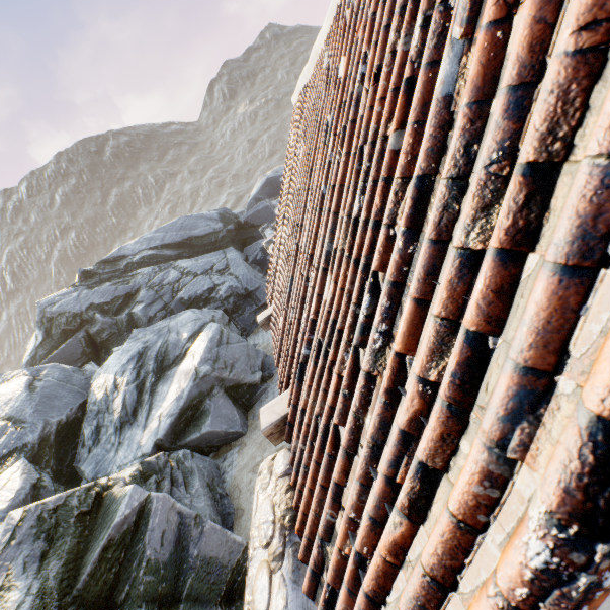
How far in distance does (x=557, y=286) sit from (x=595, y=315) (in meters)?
0.08

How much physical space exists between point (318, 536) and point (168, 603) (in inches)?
172

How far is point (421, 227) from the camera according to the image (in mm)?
1286

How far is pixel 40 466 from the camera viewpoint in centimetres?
878

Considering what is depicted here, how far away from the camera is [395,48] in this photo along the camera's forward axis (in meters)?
1.74

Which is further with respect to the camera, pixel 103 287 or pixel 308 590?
pixel 103 287

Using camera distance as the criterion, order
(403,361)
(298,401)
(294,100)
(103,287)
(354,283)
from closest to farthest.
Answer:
(403,361)
(354,283)
(298,401)
(294,100)
(103,287)

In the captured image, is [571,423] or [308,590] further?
[308,590]

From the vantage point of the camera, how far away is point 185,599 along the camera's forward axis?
4.57 m

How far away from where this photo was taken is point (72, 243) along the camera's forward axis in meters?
75.1

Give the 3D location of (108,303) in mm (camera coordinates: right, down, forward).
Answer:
(-10225, -51, 16694)

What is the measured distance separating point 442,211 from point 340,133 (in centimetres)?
194

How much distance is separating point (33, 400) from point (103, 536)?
820cm

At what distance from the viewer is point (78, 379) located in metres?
12.4

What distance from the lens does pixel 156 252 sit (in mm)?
19171

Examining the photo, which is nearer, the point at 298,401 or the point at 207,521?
the point at 298,401

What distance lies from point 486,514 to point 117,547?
5.60 meters

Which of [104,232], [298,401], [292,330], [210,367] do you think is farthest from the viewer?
[104,232]

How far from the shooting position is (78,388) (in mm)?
11819

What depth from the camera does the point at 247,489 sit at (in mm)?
7395

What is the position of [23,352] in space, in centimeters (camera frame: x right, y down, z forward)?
(-5815, 983, 6591)

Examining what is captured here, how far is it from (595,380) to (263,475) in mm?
2869

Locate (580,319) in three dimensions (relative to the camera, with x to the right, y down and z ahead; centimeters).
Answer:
(54, 3, 64)
